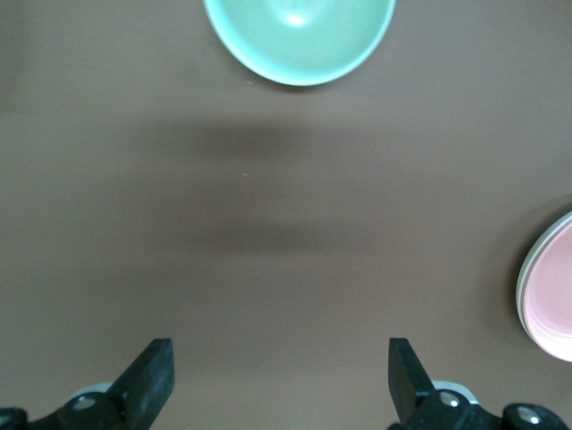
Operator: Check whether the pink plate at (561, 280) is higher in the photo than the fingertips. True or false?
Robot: True
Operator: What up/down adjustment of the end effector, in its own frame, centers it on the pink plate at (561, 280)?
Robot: Down 40 millimeters
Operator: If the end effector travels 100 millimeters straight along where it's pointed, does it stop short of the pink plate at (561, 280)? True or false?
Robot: True
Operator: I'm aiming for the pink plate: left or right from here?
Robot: Right
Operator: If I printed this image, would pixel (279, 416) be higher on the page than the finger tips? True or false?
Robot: False
